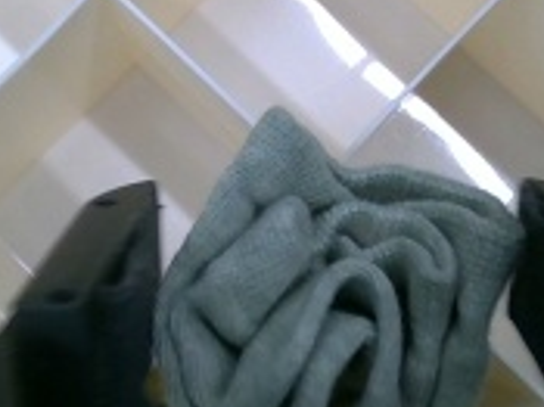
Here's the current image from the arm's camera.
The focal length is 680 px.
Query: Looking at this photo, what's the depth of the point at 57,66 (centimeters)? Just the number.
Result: 13.8
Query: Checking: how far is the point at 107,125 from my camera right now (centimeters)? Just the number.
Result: 17.1
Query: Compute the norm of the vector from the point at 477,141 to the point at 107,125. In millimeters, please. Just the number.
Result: 95
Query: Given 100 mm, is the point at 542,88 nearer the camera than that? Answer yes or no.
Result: no
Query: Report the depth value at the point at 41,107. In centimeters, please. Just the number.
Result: 14.7
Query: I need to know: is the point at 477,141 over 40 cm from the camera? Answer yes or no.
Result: no
